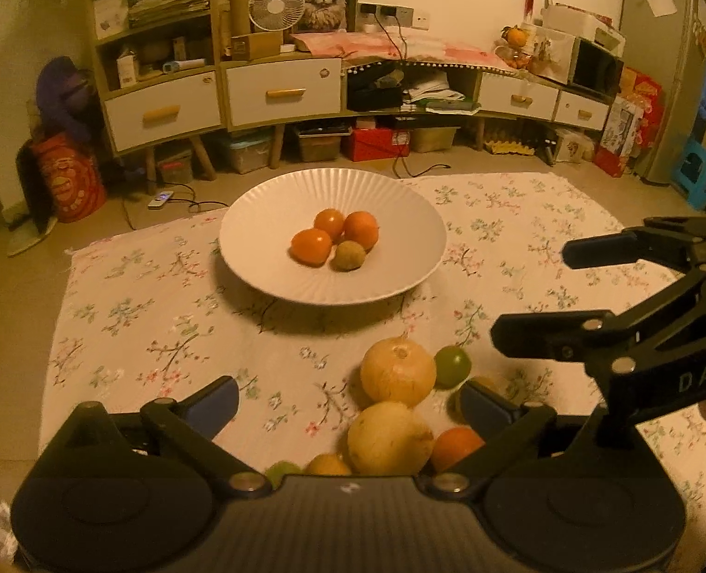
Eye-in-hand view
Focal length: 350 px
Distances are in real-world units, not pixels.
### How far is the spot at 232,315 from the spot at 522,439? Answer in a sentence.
A string stretched from the spot at 232,315 to the spot at 522,439 would measure 255 millimeters.

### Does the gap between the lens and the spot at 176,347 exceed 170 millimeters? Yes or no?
Yes.

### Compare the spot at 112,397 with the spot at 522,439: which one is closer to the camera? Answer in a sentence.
Comparing the spot at 112,397 with the spot at 522,439, the nearer to the camera is the spot at 522,439.

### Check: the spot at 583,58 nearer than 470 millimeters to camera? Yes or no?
No.

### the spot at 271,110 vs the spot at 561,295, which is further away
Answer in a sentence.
Seen from the camera, of the spot at 271,110 and the spot at 561,295 the further one is the spot at 271,110.

